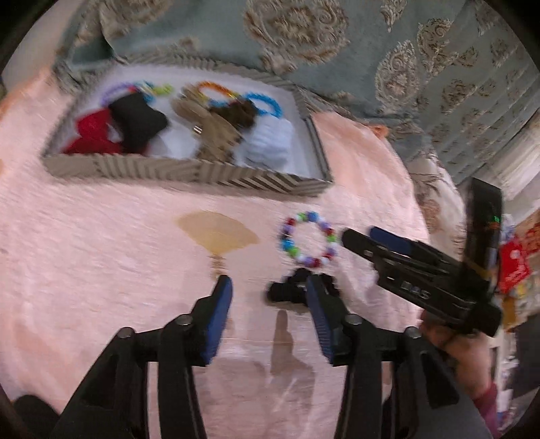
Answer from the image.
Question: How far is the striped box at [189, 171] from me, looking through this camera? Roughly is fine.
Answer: 17 centimeters.

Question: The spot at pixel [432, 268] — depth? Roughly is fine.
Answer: 13 centimeters.

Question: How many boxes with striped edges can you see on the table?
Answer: One box

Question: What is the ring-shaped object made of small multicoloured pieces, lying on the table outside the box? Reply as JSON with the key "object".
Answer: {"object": "beaded bracelet"}

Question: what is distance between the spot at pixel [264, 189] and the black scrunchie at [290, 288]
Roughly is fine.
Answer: 11 centimeters.

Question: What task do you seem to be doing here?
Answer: You seem to be sorting hair ties and bracelets between the table and the box.

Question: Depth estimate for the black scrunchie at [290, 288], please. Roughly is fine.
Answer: 16 centimeters.

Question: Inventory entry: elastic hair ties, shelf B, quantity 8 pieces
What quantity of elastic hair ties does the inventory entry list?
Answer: 8 pieces

